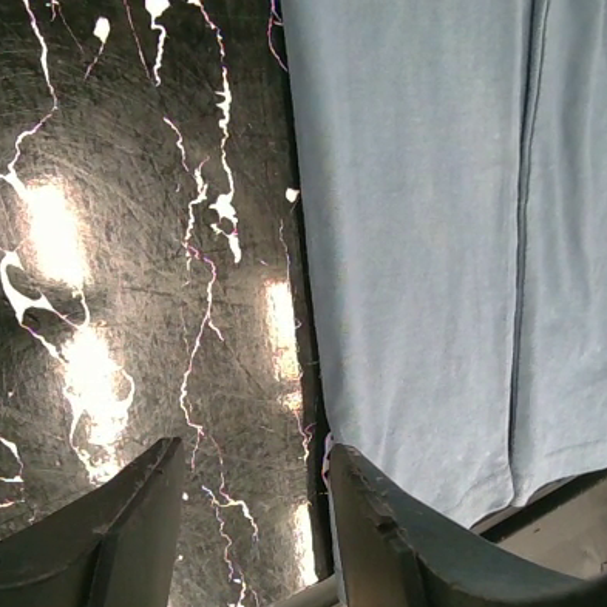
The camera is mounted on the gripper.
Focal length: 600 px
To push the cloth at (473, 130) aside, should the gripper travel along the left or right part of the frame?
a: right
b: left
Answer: a
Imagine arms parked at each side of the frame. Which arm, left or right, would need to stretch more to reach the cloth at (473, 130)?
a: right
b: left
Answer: b
